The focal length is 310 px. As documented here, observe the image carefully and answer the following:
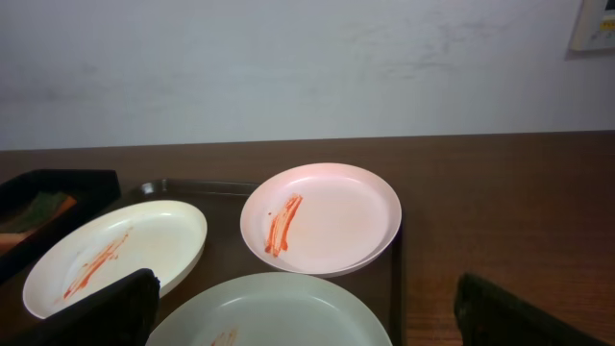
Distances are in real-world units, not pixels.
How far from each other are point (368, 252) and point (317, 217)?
3.34 inches

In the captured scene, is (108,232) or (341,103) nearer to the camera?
(108,232)

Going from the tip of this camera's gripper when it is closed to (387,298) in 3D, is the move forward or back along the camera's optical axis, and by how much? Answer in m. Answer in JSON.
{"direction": "forward", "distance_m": 0.194}

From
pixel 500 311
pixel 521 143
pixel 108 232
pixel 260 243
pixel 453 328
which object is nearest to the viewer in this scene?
pixel 500 311

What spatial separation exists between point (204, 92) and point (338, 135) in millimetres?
284

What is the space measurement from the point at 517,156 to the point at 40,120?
980mm

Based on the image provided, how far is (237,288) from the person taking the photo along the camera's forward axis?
292 mm

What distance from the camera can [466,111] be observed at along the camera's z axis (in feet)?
1.878

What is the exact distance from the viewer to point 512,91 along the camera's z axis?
21.38 inches

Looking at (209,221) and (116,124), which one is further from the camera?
(116,124)

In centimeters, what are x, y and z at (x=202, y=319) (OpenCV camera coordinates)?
(-9.0, 13.0, 27.3)

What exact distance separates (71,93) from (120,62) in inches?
6.00

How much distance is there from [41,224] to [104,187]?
90mm

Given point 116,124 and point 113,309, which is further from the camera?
point 116,124

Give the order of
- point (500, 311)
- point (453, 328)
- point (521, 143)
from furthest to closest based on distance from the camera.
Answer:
point (521, 143) > point (453, 328) > point (500, 311)

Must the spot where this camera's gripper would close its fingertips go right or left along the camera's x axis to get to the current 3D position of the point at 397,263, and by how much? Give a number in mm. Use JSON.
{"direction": "right", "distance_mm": 95}

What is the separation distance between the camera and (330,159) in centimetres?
55.5

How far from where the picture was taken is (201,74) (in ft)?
1.989

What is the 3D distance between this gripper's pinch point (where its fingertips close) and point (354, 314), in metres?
0.195

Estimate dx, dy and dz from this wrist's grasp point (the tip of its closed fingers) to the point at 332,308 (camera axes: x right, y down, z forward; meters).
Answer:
(0.025, 0.088, 0.185)

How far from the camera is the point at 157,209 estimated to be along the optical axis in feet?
1.418

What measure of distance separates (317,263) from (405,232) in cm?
11.4

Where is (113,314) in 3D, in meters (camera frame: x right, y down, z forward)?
(-0.046, 0.034, 0.074)

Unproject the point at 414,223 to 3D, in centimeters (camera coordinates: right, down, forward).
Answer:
(13.4, 6.3, 37.9)

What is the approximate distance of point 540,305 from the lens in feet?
0.882

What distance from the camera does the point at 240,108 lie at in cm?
62.9

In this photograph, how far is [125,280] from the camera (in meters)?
0.082
